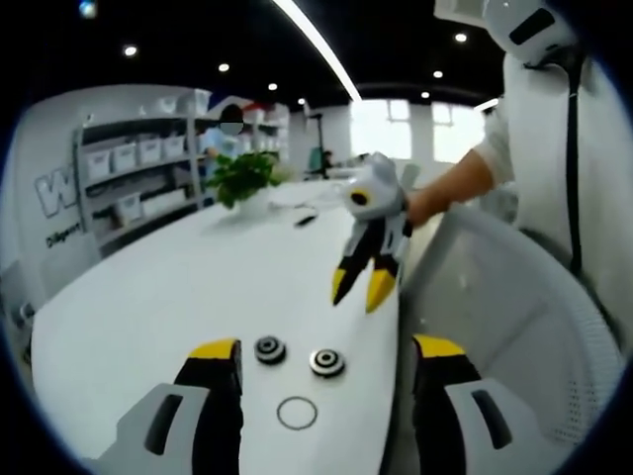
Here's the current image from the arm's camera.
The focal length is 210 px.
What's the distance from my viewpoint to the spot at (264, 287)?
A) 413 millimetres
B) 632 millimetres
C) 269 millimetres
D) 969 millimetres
A)
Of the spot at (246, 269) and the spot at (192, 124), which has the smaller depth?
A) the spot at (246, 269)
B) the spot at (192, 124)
A)
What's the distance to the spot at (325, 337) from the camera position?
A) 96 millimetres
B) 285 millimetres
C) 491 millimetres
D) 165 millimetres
B)
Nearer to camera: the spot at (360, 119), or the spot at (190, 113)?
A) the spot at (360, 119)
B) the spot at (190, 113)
B)
